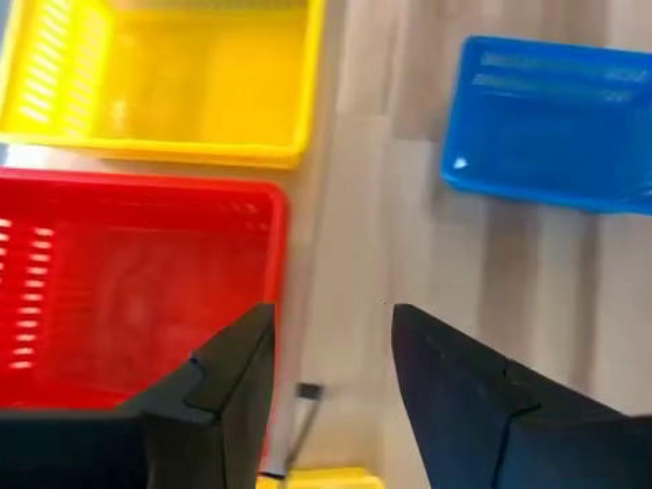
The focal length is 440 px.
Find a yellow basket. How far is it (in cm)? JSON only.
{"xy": [167, 80], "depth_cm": 40.3}
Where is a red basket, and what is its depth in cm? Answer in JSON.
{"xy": [103, 266], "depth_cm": 24.9}
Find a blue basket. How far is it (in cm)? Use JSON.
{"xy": [568, 133], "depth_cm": 36.2}
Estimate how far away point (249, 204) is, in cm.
20.6
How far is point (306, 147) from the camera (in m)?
0.24
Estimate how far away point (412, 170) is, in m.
0.38
